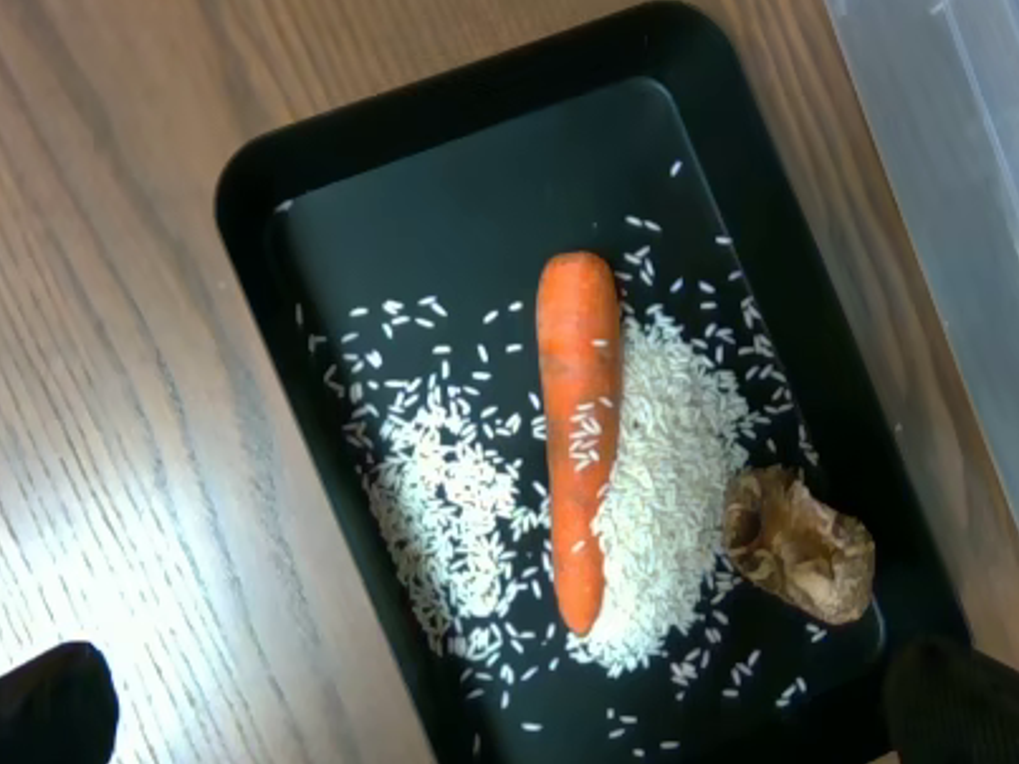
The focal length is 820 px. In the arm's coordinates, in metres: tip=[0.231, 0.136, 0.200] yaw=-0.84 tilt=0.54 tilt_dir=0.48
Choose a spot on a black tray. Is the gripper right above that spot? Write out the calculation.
Black tray: at (489, 170)
Going straight down, the gripper lands at: (415, 519)
Gap right in the picture ≈ 0.025 m
Gap up in the picture ≈ 0.130 m
Picture right, in the arm's axes = (cos(yaw), sin(yaw)) = (cos(-0.84), sin(-0.84)) = (0.667, -0.745)
Picture up, in the arm's axes = (-sin(yaw), cos(yaw)) = (0.745, 0.667)
Move = gap right × picture right + gap up × picture up = 0.025 × (0.667, -0.745) + 0.130 × (0.745, 0.667) = (0.114, 0.068) m
Target = tip + move = (0.231, 0.136) + (0.114, 0.068) = (0.345, 0.204) m
Length of the move = √(0.114² + 0.068²) = 0.133 m
Lined up (within 0.02 m)? 0.133 ≥ 0.02, so no
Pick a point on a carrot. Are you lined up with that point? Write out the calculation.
Carrot: at (580, 309)
Going straight down, the gripper lands at: (415, 519)
Gap right in the picture ≈ 0.055 m
Gap up in the picture ≈ 0.075 m
Picture right, in the arm's axes = (cos(yaw), sin(yaw)) = (cos(-0.84), sin(-0.84)) = (0.667, -0.745)
Picture up, in the arm's axes = (-sin(yaw), cos(yaw)) = (0.745, 0.667)
Move = gap right × picture right + gap up × picture up = 0.055 × (0.667, -0.745) + 0.075 × (0.745, 0.667) = (0.093, 0.009) m
Target = tip + move = (0.231, 0.136) + (0.093, 0.009) = (0.324, 0.145) m
Length of the move = √(0.093² + 0.009²) = 0.093 m
Lined up (within 0.02 m)? 0.093 ≥ 0.02, so no
